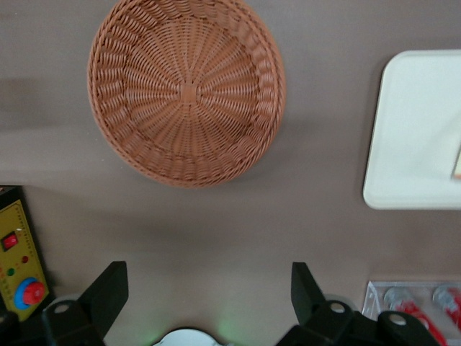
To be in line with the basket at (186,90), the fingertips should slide 2.4 in left.
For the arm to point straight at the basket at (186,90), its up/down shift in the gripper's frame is 5.6 in up.
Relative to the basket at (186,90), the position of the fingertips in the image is lower.
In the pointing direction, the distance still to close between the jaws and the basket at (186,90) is 12.4 in.
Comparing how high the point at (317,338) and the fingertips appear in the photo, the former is lower.
